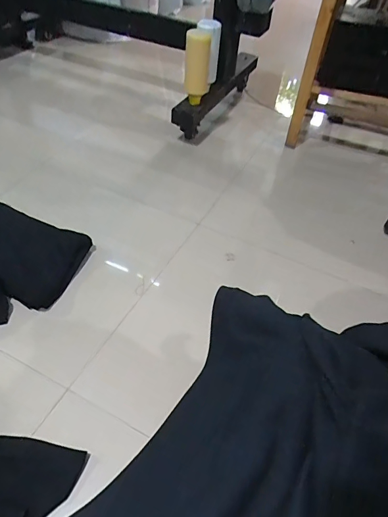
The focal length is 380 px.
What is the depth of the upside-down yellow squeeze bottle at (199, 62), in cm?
138.0
